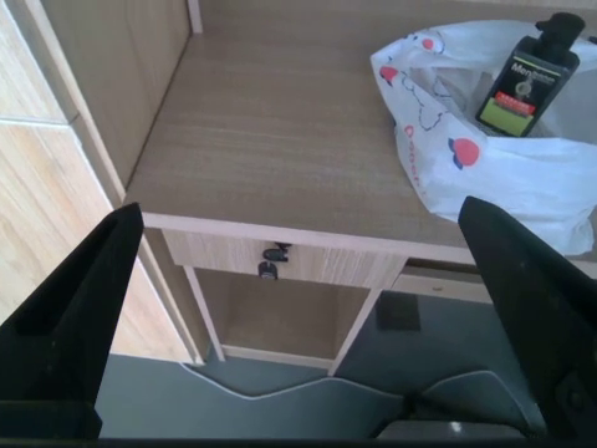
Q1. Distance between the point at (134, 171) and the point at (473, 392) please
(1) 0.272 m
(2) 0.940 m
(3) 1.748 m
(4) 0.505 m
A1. 2

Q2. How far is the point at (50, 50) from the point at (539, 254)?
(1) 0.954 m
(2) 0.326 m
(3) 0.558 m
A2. 2

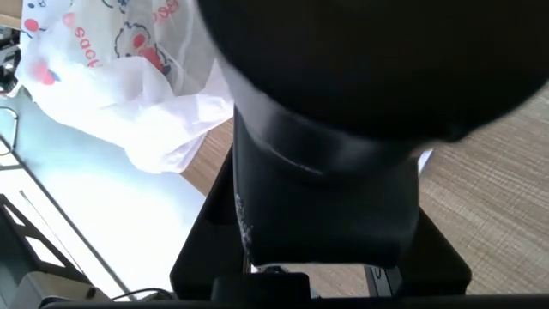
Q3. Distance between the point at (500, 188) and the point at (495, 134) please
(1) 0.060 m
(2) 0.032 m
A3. 2

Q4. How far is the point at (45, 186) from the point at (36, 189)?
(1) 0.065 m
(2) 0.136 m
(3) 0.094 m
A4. 1

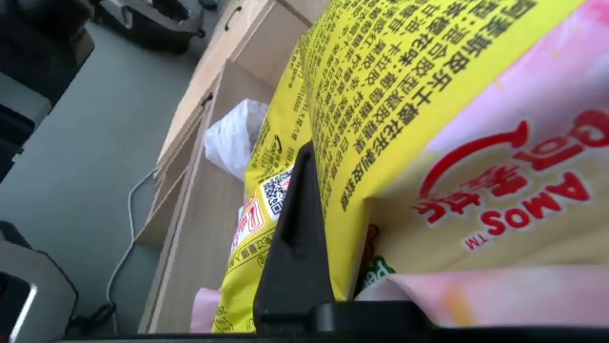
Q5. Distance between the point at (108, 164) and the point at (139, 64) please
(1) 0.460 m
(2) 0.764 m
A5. 2

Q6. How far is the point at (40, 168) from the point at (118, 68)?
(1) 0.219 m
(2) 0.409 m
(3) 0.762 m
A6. 3

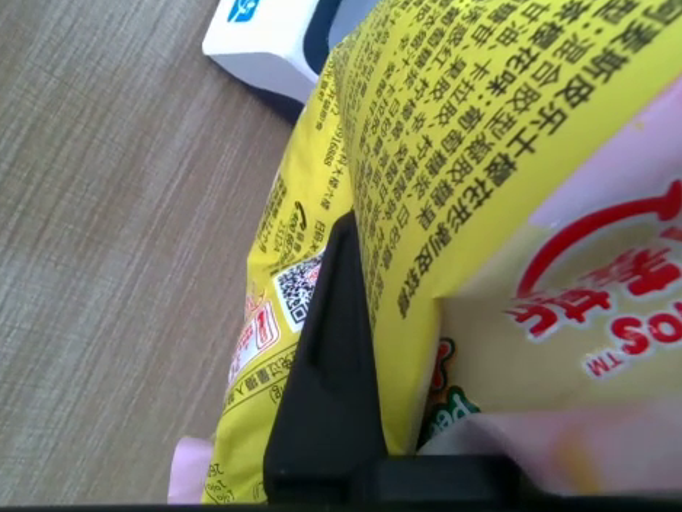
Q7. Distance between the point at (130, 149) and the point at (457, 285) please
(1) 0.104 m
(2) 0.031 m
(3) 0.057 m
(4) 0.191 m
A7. 4

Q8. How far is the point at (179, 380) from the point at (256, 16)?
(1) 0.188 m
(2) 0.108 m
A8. 1

